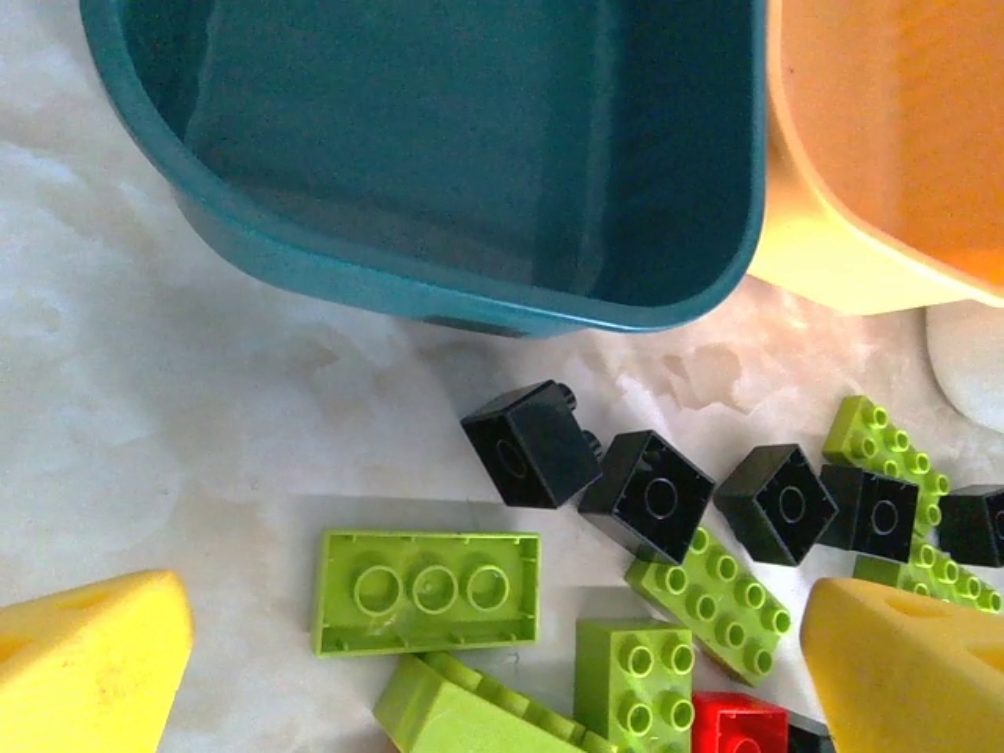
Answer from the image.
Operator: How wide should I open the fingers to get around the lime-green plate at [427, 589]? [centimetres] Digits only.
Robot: 3.1
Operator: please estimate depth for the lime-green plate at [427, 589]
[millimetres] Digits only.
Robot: 170
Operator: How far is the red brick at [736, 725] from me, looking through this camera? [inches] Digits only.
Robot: 7.8
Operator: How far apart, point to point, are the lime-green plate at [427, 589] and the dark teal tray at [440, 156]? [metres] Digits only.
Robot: 0.135
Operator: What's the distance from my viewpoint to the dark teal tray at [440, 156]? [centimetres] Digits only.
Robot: 20.2
